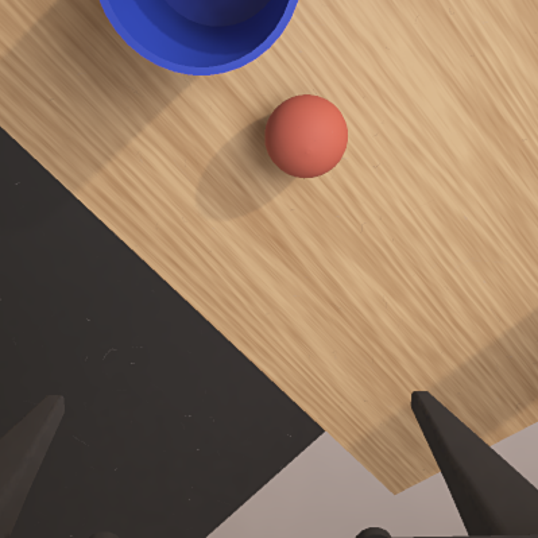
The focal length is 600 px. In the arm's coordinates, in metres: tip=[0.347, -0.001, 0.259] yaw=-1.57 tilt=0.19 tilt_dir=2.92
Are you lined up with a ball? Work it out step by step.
Ball: pixel (306, 136)
Where the gripper would land: (254, 105)
Offset right in the image ~ 0.026 m
Offset up in the image ~ -0.003 m
Image right, in the arm's axes = (cos(yaw), sin(yaw)) = (cos(-1.57), sin(-1.57)) = (0.001, -1.000)
Image up, in the arm's axes = (-sin(yaw), cos(yaw)) = (1.000, 0.001)
Move = offset right * image right + offset up * image up = 0.026 * (0.001, -1.000) + (-0.003) * (1.000, 0.001) = (-0.003, -0.026) m
Target = tip + move = (0.347, -0.001) + (-0.003, -0.026) = (0.344, -0.027) m
Length of the move = sqrt((-0.003)**2 + (-0.026)**2) = 0.026 m
Lined up (within 0.02 m)? 0.026 >= 0.02, so no
